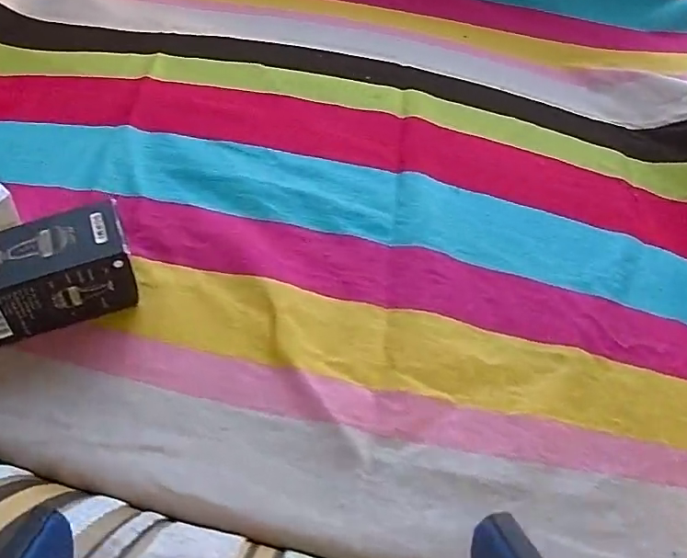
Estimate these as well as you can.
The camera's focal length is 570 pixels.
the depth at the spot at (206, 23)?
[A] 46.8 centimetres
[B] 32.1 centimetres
[A]
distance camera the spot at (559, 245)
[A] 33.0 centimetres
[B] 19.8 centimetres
[A]
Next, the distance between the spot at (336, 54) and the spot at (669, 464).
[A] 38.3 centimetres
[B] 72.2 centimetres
[A]
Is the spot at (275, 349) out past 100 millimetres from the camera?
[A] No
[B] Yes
[B]
